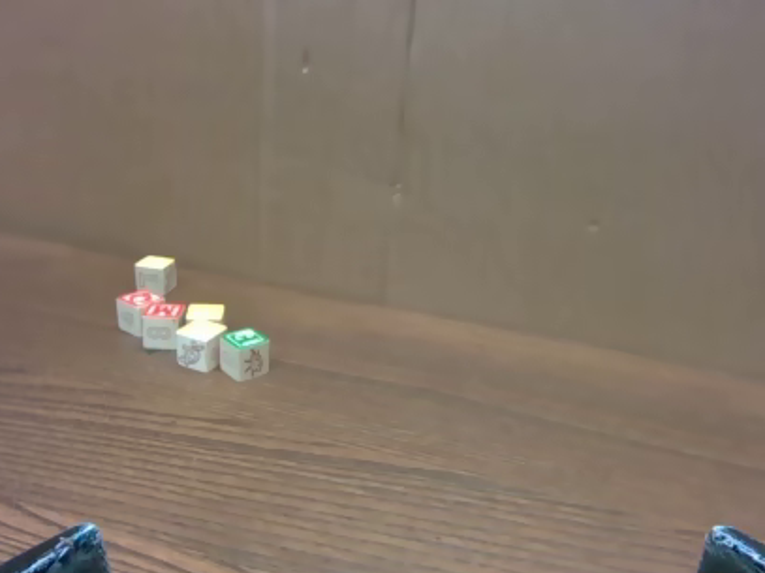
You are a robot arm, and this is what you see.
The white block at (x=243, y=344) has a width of 38 millimeters.
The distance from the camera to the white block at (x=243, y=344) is 476 millimeters.
